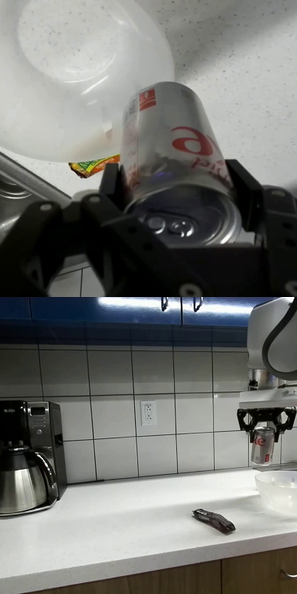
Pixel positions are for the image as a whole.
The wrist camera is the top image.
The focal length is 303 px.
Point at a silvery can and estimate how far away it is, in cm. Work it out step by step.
Position in the image: (170, 132)
Edge pixels: (125, 180), (222, 155)
Size in the image = √((222 − 125)² + (180 − 155)²) = 100 px
Real size ≈ 4.9 cm
Distance from the camera = focal length × real size ÷ size in the image = 303 × 4.9 ÷ 100 = 14.8 cm
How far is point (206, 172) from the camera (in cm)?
12.9
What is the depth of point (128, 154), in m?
0.15
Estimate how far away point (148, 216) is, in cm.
13.1
